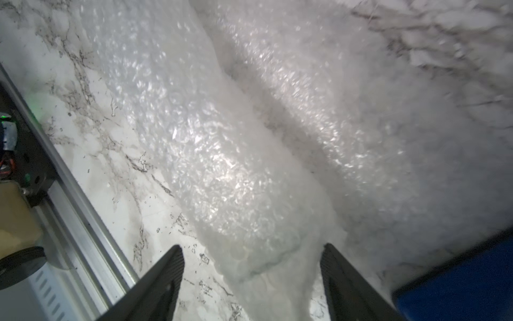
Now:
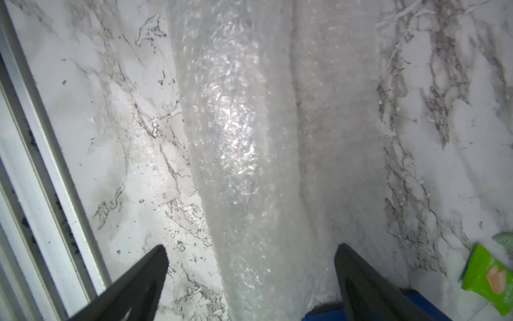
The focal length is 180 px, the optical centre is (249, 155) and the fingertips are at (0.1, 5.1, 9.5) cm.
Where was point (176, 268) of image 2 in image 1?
[209, 284]
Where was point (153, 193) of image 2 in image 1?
[163, 218]
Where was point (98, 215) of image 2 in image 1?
[136, 258]
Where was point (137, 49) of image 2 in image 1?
[114, 118]
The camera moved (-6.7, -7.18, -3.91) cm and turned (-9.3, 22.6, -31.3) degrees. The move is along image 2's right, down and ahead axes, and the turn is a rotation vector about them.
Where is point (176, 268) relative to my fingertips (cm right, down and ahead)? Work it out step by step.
Same point in image 1: (209, 284)
Lens distortion: small
Corrected for the turn = (209, 284) rotated by (9.3, -22.6, 31.3) degrees = (64, 207)
Disparity in x = 64 - 176 = -112 px
Pixels from centre = 64 - 249 = -185 px
Depth = (focal length * move right - pixels from centre * move ahead) / disparity = (180 * (-6.7) - (-185) * (-3.91)) / (-112) = (-1206 - 723.35) / (-112) = -1929.35 / (-112) = 17.2 cm
Right of the camera: about -7.0 cm
Down from the camera: about 10.1 cm
From the fingertips = (right, down, depth) - fingertips = (-7.0, 10.1, 17.2) - (0.1, 5.1, 9.5) = (-7.1, 5.0, 7.7) cm
Is that point where the fingertips would close? no
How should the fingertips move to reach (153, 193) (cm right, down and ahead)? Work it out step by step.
Same point in image 1: (163, 218)
Lens distortion: small
Corrected for the turn = (163, 218) rotated by (9.3, -22.6, 31.3) degrees = (33, 110)
Disparity in x = 33 - 153 = -120 px
Pixels from centre = 33 - 249 = -216 px
Depth = (focal length * move right - pixels from centre * move ahead) / disparity = (180 * (-6.7) - (-216) * (-3.91)) / (-120) = (-1206 - 844.56) / (-120) = -2050.56 / (-120) = 17.1 cm
Right of the camera: about -9.2 cm
Down from the camera: about 3.4 cm
From the fingertips = (right, down, depth) - fingertips = (-9.2, 3.4, 17.1) - (0.1, 5.1, 9.5) = (-9.3, -1.7, 7.6) cm
Is that point where the fingertips would close? no
